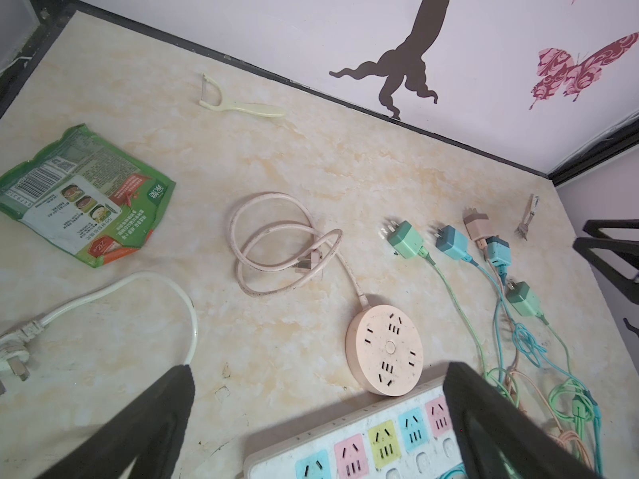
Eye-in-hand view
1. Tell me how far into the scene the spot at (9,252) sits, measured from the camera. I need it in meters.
0.26 m
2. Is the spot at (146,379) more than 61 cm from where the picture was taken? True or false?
false
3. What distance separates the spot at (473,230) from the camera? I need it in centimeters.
52 cm
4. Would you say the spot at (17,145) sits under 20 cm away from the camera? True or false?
false
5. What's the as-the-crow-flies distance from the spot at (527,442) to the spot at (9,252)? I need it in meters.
0.41 m
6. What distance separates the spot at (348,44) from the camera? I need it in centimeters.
48 cm
